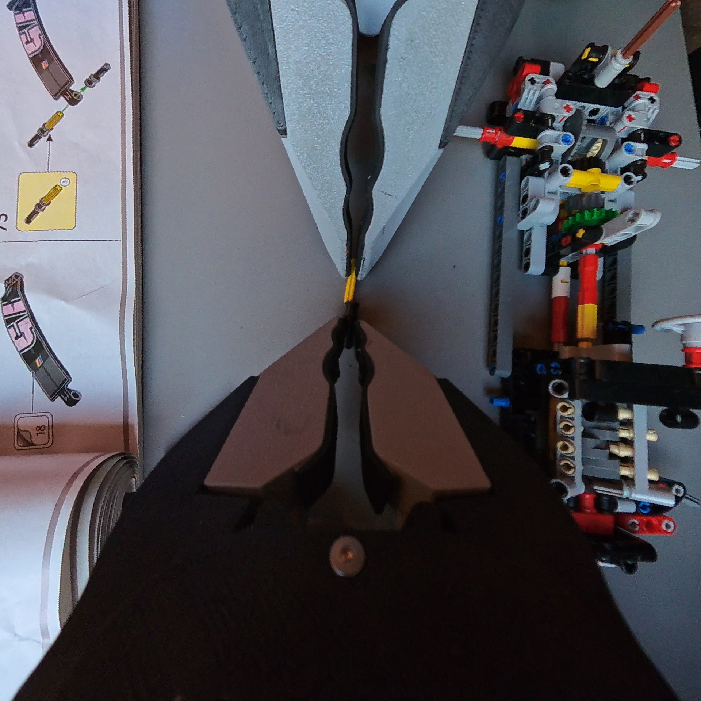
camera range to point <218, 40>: 6.3 inches
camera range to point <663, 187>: 6.9 inches
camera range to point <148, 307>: 5.8 inches
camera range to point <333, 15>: 3.5 inches
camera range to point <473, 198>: 6.5 inches
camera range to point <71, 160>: 5.7 inches
